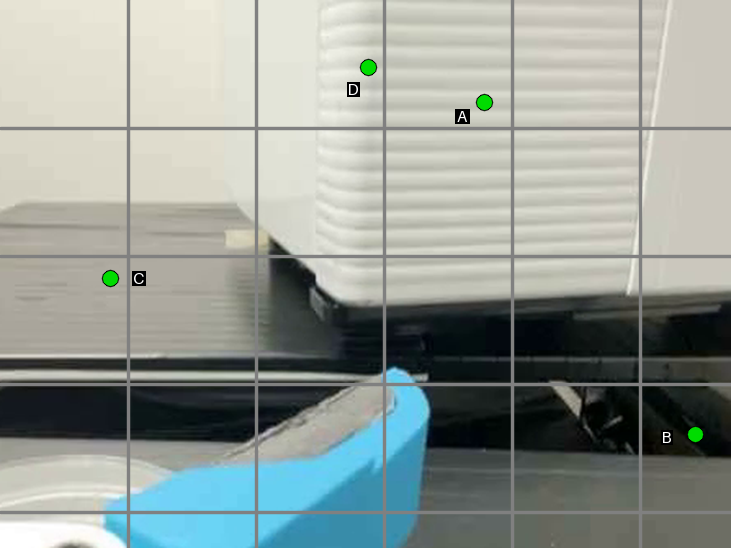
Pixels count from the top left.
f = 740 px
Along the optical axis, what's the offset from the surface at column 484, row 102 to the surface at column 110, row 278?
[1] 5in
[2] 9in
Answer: [2] 9in
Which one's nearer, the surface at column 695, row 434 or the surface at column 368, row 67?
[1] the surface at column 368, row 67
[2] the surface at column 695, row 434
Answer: [1] the surface at column 368, row 67
